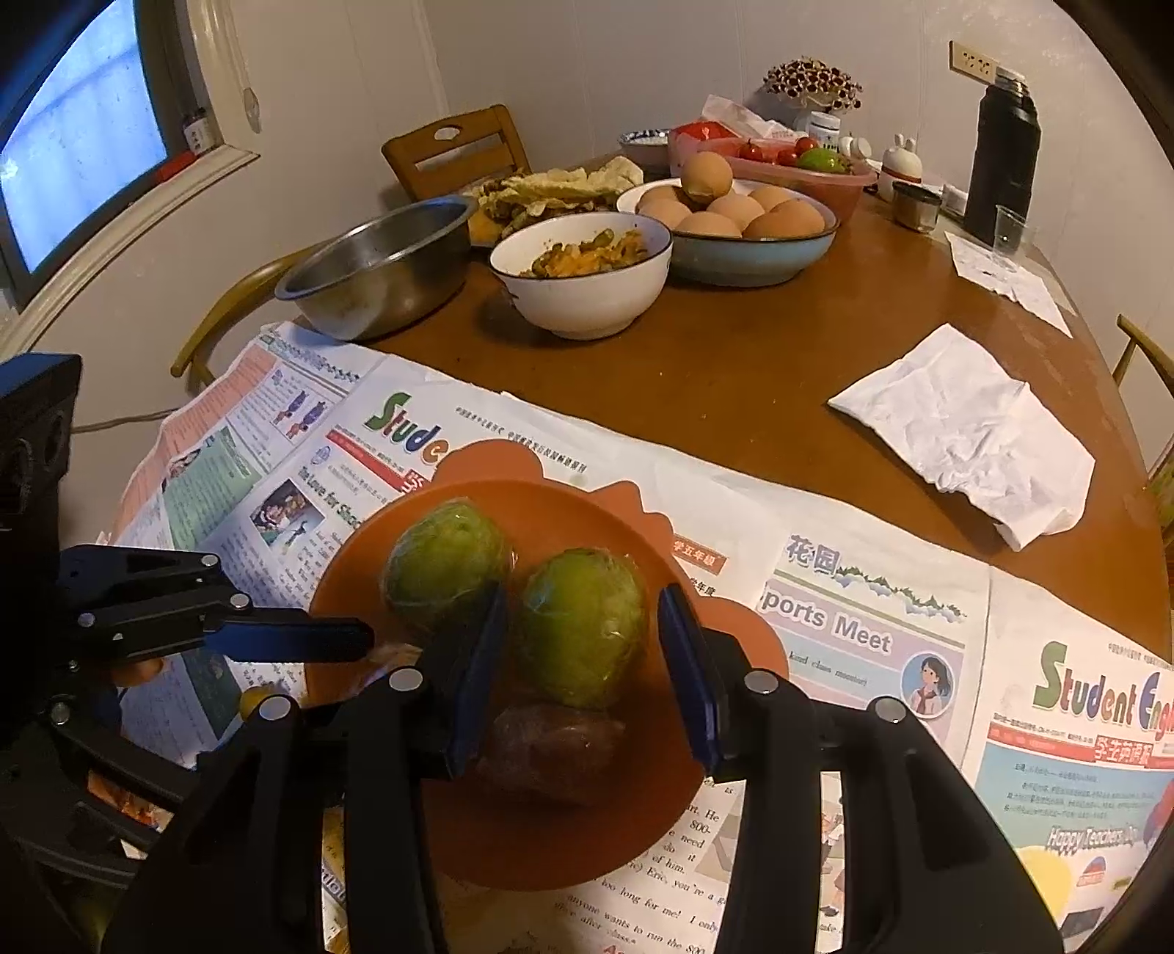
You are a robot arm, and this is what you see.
<question>open gripper how much for the green fruit near 585,614 (cm)?</question>
<answer>3.7</answer>
<question>Where along the depth axis is the orange plate near 495,842, counting from the camera (cm)?</question>
<answer>10.3</answer>
<question>Can you estimate how far the green fruit near 585,614 is from the orange plate near 495,842 (cm)?</question>
<answer>8.0</answer>
<question>Distance of the green fruit near 585,614 from the lens (cm)?</question>
<answer>12.1</answer>
